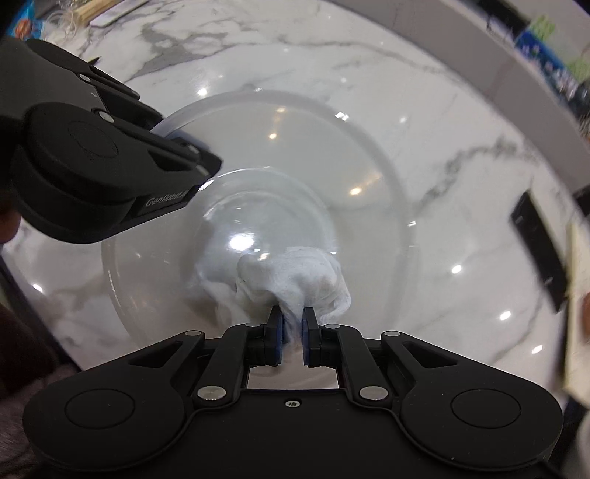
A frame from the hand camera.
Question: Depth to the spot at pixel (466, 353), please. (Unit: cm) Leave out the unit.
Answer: 21.3

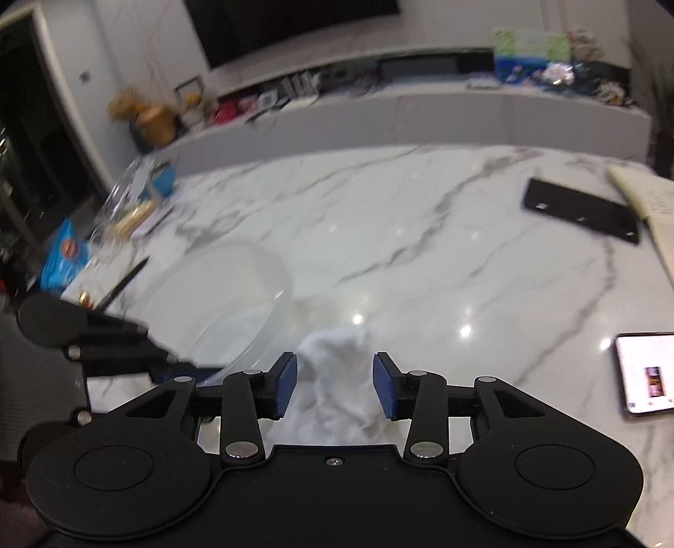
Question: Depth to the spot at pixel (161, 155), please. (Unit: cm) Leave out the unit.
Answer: 200.2

